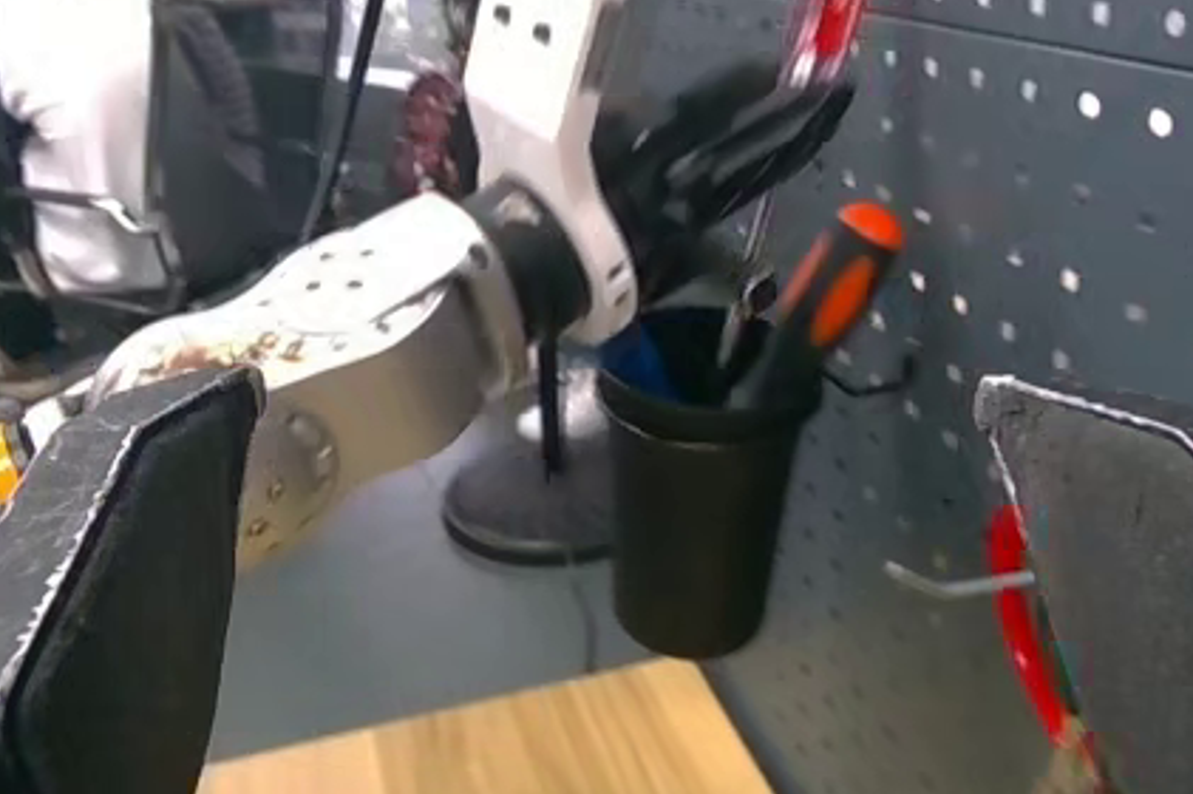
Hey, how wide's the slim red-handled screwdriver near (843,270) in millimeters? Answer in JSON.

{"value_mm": 23}

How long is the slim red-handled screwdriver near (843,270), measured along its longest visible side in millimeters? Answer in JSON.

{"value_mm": 75}

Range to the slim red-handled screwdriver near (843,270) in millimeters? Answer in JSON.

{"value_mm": 350}

